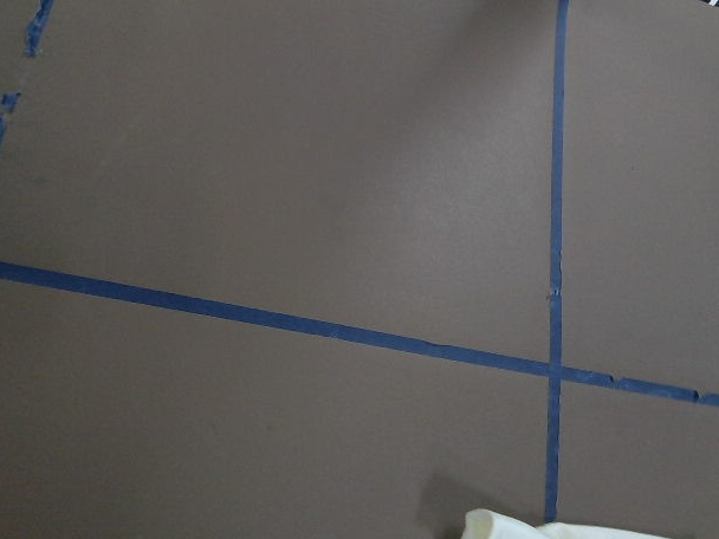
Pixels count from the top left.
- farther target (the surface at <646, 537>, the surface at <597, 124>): surface at <597, 124>
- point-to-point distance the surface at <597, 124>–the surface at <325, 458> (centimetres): 35.8
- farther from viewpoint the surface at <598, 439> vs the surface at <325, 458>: surface at <598, 439>
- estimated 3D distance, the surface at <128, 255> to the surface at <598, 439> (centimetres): 34.7
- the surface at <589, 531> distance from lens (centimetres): 37.1
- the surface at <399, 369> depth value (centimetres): 36.9
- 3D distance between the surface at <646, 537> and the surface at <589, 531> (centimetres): 4.7
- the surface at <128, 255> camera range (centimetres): 34.3
